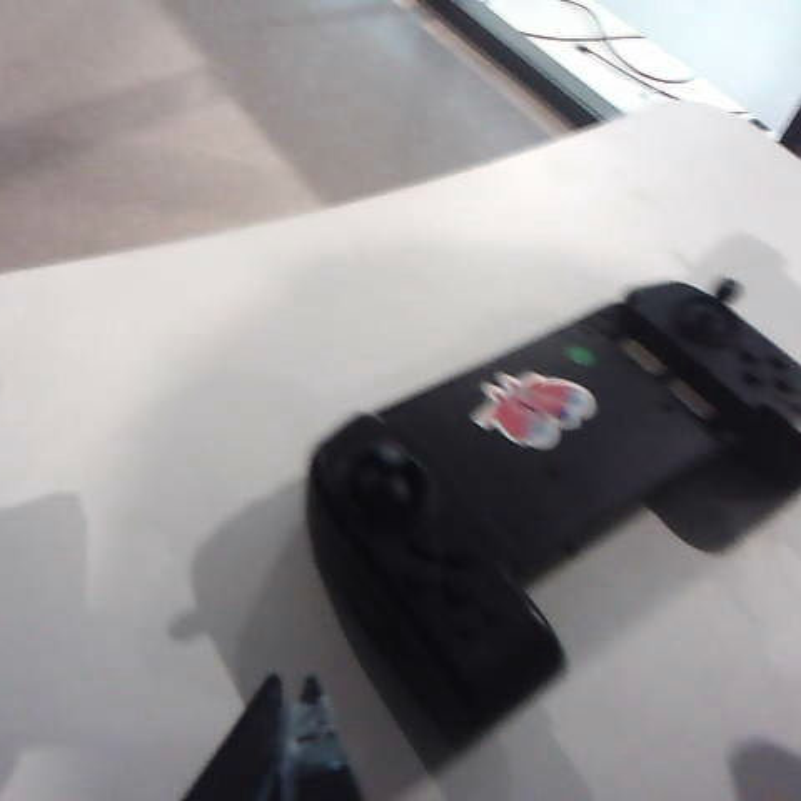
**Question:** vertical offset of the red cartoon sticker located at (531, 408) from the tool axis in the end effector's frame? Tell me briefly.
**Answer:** Go 6.6cm down.

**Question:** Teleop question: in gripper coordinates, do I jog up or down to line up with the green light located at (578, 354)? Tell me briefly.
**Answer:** The gripper should go down.

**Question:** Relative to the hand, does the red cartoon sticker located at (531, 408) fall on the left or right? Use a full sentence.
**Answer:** With the gripper as reference, the red cartoon sticker located at (531, 408) sits to the right.

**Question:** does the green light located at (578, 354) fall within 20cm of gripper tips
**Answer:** No

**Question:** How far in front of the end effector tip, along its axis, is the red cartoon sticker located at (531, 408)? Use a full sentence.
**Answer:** Along the gripper's pointing direction, the red cartoon sticker located at (531, 408) lies ahead of the fingertips by 19.4cm.

